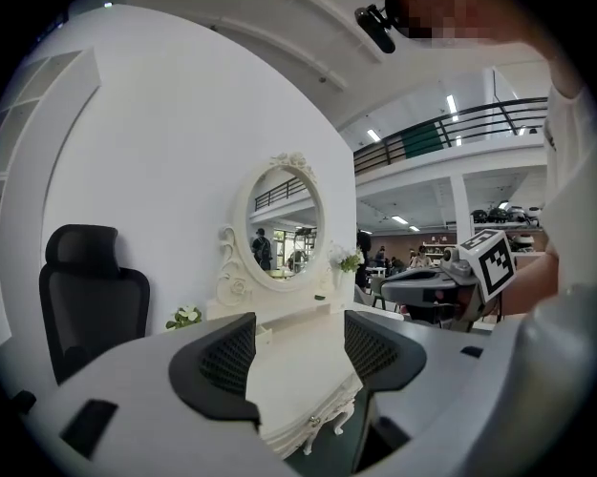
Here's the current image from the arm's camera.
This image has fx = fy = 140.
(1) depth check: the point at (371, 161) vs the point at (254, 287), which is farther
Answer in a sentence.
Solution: The point at (371, 161) is further.
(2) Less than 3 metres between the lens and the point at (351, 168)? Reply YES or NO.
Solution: YES
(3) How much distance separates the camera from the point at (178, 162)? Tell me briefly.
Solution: Close to 0.430 metres.
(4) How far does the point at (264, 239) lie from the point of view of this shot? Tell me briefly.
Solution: 0.641 metres.
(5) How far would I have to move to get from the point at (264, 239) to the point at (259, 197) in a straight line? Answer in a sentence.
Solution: It comes to 0.199 metres.
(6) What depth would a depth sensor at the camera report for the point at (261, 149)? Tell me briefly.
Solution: Roughly 0.629 metres from the viewpoint.
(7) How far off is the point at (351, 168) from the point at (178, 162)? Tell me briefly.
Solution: Approximately 1.254 metres.
